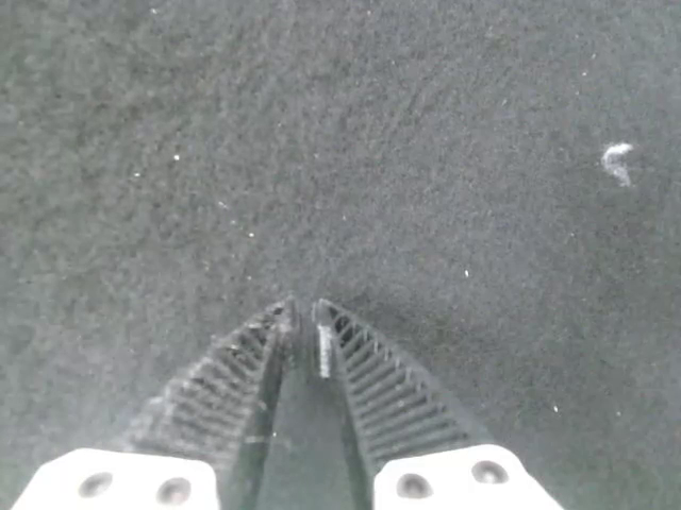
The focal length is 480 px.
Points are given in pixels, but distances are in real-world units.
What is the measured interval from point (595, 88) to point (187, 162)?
11.8 centimetres

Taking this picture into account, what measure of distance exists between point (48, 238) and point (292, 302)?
0.066 metres

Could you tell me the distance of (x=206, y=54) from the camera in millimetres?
132

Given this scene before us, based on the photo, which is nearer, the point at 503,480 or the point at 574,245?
the point at 503,480

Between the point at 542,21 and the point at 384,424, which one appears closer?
the point at 384,424

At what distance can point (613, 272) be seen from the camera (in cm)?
14.0

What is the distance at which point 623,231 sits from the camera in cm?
14.1

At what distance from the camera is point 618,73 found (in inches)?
5.59

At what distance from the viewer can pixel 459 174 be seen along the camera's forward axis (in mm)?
137

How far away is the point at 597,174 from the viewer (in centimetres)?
14.0

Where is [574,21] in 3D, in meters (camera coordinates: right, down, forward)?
(0.070, -0.066, 0.141)

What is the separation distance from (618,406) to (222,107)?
0.140 metres

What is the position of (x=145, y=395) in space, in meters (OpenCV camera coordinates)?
(-0.050, 0.040, 0.130)

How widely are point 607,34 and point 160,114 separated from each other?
13.0 centimetres

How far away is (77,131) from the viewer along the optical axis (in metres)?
0.128

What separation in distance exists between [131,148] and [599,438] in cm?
15.4

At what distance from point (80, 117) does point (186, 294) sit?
55mm

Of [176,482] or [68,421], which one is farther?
[68,421]

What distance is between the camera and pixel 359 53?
13.5cm

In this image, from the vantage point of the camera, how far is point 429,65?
0.449 ft

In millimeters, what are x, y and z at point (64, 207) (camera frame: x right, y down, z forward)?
(-71, -11, 128)
